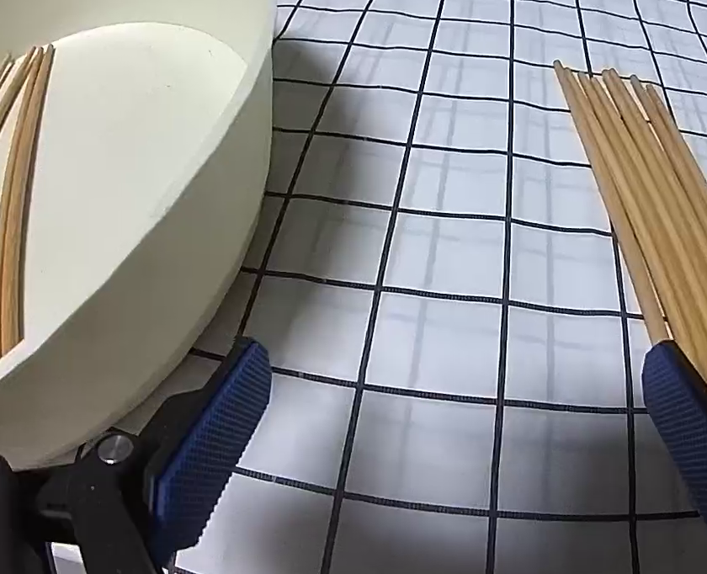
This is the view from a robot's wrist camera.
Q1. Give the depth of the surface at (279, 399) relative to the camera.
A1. ~17.4 centimetres

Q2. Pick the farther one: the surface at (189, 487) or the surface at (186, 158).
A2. the surface at (186, 158)

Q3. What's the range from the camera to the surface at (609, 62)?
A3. ~25.7 centimetres

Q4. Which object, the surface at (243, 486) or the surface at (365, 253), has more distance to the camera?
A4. the surface at (365, 253)

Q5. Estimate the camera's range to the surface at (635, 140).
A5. ~21.8 centimetres

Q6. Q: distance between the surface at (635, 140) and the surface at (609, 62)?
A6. ~7.5 centimetres

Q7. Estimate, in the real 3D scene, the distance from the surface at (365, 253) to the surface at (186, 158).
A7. ~8.7 centimetres

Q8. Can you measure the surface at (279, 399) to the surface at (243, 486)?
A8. ~3.3 centimetres

